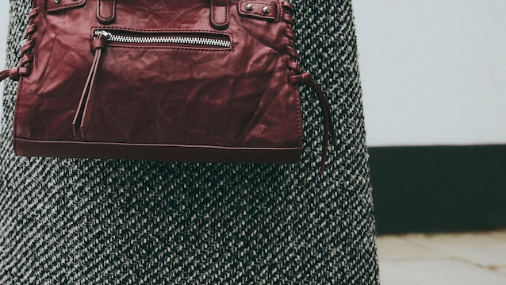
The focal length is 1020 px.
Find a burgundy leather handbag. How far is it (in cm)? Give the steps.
Pixel: (157, 67)
Endpoints: (2, 70), (318, 86)
Span in pixels = sqrt((318 - 2)**2 + (86 - 70)**2) = 316 px
Physical span ~ 30.8 cm
Distance = focal length * physical span / span in pixels = 1020 * 30.8 / 316 = 99.4 cm
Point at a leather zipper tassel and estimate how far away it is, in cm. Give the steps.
Pixel: (89, 84)
Endpoints: (75, 135), (101, 32)
Span in pixels = sqrt((101 - 75)**2 + (135 - 32)**2) = 106 px
Physical span ~ 10.2 cm
Distance = focal length * physical span / span in pixels = 1020 * 10.2 / 106 = 98.2 cm
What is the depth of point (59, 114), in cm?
98.4
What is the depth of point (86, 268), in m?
1.123
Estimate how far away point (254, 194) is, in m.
1.112
